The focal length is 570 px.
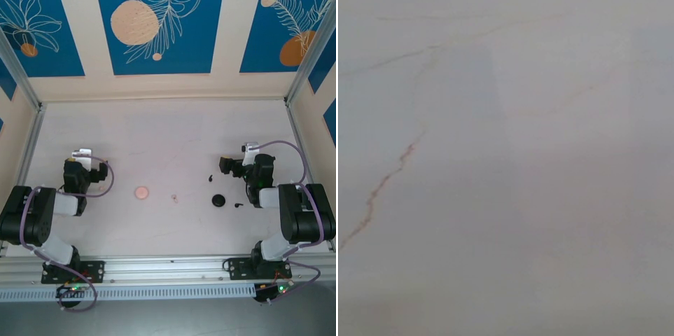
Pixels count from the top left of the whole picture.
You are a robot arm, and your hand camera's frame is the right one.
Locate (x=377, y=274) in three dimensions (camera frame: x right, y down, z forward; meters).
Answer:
(-0.044, 0.037, 0.196)

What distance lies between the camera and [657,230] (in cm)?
19.1

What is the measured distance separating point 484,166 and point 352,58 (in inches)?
4.34

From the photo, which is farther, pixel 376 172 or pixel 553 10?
pixel 553 10

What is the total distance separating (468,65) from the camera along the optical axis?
27.3 centimetres

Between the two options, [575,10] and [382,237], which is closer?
[382,237]

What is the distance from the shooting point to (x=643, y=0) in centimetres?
29.0

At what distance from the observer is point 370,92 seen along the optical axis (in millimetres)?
269

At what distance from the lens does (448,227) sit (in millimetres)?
206

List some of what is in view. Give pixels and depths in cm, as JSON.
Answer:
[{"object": "table", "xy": [556, 130], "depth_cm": 23.2}]

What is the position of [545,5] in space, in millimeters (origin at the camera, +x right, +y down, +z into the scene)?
(21, -86, 301)

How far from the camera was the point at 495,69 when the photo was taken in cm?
26.7

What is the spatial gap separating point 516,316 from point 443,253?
0.037 m

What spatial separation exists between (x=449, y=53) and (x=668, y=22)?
108 mm

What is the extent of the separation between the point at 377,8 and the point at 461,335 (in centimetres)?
21.3

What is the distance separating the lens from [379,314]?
185 millimetres

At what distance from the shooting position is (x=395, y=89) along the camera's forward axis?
10.53 inches

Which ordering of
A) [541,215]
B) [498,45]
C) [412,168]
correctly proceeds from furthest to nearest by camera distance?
[498,45] > [412,168] > [541,215]
